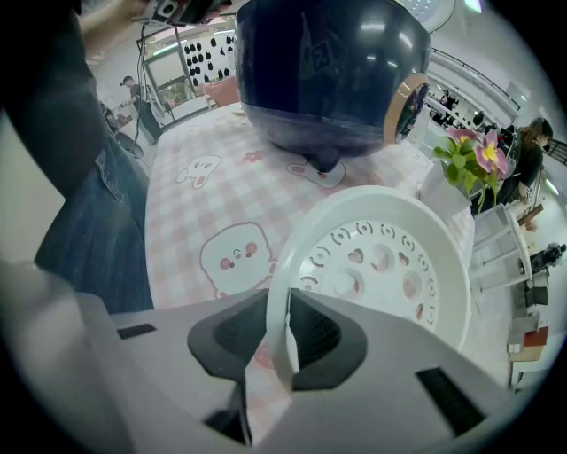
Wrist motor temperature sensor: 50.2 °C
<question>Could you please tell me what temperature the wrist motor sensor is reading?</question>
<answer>The wrist motor temperature sensor reads 50.2 °C.</answer>
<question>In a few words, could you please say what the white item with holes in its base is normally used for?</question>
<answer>Draining or holding food</answer>
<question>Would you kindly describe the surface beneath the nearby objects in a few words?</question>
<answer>A pink and white checked tablecloth</answer>
<question>What distance separates the spot at pixel (402, 178) from the camera, in centimeters?</question>
<answer>~19 centimeters</answer>
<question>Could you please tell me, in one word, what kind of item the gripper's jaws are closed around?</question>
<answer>Basket</answer>
